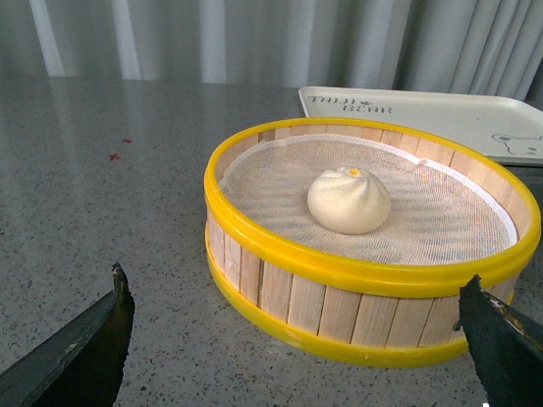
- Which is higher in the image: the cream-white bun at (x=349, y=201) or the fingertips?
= the cream-white bun at (x=349, y=201)
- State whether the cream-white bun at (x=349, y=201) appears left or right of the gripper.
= right
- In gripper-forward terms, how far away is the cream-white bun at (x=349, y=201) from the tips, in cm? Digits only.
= 15.0
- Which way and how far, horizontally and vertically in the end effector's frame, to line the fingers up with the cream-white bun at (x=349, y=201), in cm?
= right: 5.1; down: 5.1
